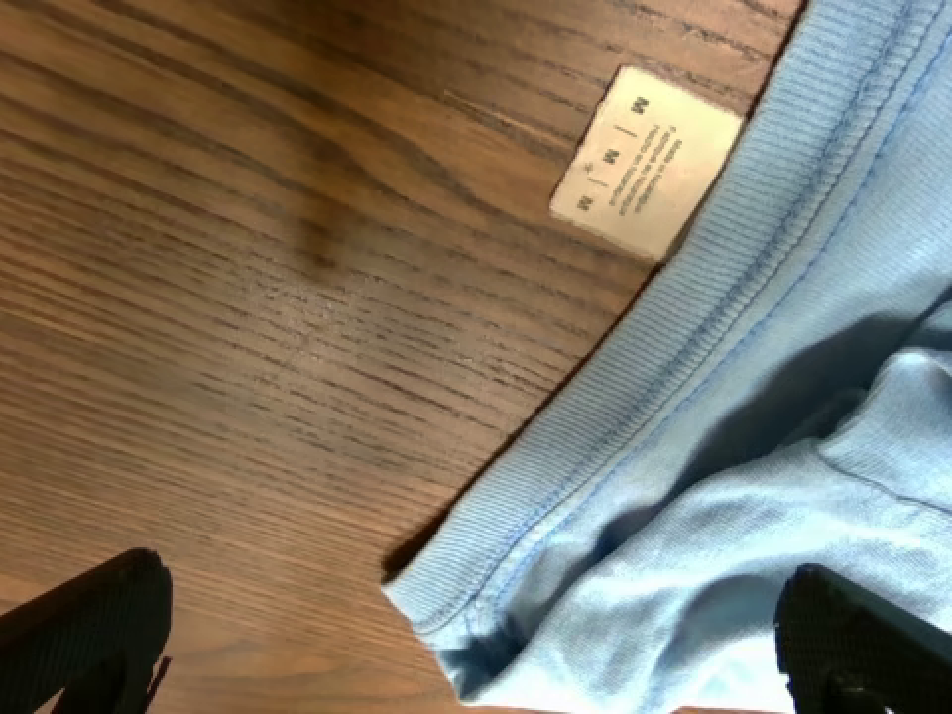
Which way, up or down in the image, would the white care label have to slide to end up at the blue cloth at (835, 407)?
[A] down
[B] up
[A]
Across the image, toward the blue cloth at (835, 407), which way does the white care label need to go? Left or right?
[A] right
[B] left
[A]
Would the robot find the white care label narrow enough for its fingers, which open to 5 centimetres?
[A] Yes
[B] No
[A]
